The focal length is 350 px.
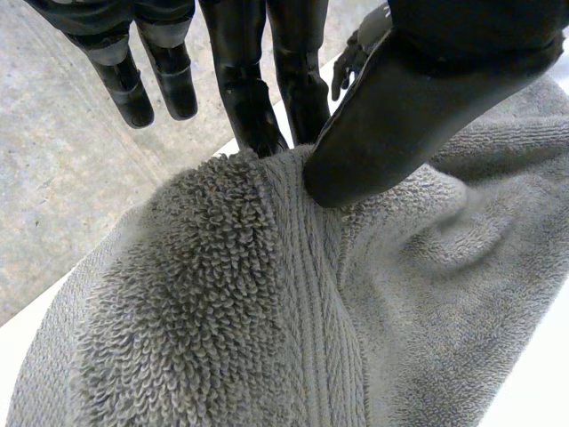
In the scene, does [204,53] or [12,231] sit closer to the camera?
[12,231]

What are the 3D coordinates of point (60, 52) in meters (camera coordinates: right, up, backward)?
(-0.378, 0.276, -0.580)

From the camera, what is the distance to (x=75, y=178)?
24.35 inches

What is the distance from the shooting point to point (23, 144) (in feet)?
1.857

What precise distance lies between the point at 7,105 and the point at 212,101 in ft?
1.184

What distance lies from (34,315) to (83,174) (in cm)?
24.8

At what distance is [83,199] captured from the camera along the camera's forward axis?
0.631m

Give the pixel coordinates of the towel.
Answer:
(268, 311)

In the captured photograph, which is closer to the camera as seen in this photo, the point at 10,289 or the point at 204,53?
the point at 10,289

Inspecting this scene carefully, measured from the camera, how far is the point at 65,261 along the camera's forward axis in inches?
24.62

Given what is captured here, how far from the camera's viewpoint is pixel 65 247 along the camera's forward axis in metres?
0.624

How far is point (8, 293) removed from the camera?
0.580 m

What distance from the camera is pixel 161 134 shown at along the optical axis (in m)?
0.704

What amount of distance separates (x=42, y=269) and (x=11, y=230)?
0.267 ft

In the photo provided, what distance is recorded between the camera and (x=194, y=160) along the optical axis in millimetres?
755

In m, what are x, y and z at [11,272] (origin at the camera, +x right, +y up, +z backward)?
(-0.459, -0.094, -0.579)

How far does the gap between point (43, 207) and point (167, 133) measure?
0.857 ft
